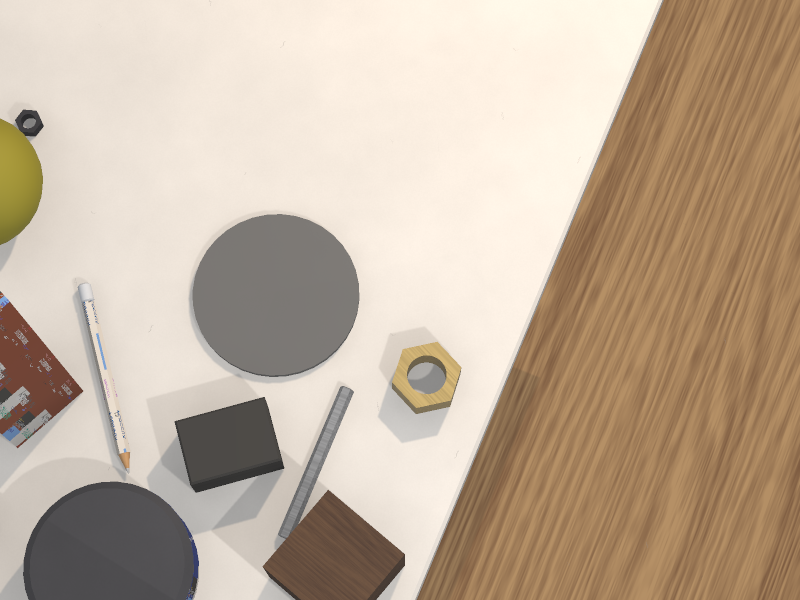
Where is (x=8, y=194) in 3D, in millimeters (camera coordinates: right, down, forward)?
(-199, -54, 938)

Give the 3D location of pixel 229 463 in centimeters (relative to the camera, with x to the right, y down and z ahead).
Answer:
(-8.7, 8.3, 93.4)

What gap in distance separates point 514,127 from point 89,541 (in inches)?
12.57

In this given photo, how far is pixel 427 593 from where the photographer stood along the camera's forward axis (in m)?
1.670

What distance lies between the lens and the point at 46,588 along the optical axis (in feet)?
2.989

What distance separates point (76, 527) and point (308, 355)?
0.151 meters

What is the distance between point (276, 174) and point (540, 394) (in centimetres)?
75.7

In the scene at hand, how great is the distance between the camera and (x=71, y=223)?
0.995 m

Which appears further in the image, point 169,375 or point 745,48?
point 745,48

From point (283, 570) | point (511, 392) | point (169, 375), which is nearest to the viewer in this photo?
point (283, 570)

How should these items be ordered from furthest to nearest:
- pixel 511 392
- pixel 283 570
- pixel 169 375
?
pixel 511 392 → pixel 169 375 → pixel 283 570

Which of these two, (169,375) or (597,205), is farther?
(597,205)

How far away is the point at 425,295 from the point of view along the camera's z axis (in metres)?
0.985

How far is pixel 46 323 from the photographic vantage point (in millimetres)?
981

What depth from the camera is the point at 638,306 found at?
1.737 metres

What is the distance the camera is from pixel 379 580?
89.7cm

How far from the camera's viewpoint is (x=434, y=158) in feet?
3.295

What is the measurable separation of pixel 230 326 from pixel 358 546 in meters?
0.148

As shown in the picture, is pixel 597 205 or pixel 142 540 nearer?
pixel 142 540

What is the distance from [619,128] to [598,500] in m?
0.363

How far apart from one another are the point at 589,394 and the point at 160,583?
2.816 ft

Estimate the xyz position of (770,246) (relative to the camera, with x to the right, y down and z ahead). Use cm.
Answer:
(35.3, -5.1, 175.2)

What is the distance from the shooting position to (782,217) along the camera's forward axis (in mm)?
1759
